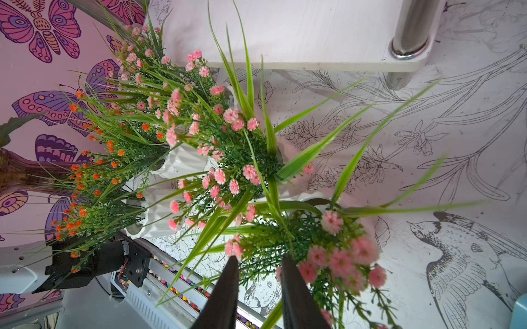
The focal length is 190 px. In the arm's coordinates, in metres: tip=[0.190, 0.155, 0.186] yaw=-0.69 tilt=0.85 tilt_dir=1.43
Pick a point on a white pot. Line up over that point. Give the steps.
White pot: at (184, 161)
Where the gripper would land: (329, 232)
Error right in the picture ≈ -0.233 m
Error up in the picture ≈ 0.103 m
Picture right, in the arm's axes = (cos(yaw), sin(yaw)) = (cos(-0.69), sin(-0.69)) = (0.771, -0.637)
Picture up, in the arm's axes = (-sin(yaw), cos(yaw)) = (0.637, 0.771)
Move = error right · picture right + error up · picture up = -0.233 · (0.771, -0.637) + 0.103 · (0.637, 0.771) = (-0.114, 0.228) m
Target = tip + move = (0.190, 0.155) + (-0.114, 0.228) = (0.076, 0.383) m
Distance to move = √((-0.114)² + 0.228²) = 0.255 m
Lined up to begin with (within 0.02 m)? 0.255 ≥ 0.02, so no
